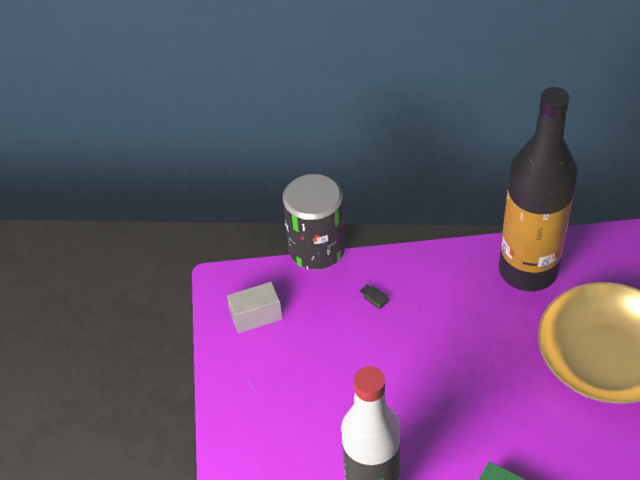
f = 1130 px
| the can located at column 314, row 221 distance from the bowl located at column 595, row 341 (metres) | 0.37 |
| 3D dist the bottle located at column 539, row 200 to the plug located at column 374, row 296 (metres) | 0.25 |
| dist the point at column 337, row 12 to the point at column 499, row 217 (metres) | 0.52 |
| depth reading for the bottle located at column 539, row 200 (metres) | 1.29 |
| deeper of the point at column 107, row 159 and the can located at column 314, row 221 | point at column 107, row 159 |
| true distance the point at column 299, row 325 to the point at column 335, row 230 (metres) | 0.13 |
| 3D distance between the point at column 107, row 159 and the point at column 540, row 261 (metres) | 0.83 |
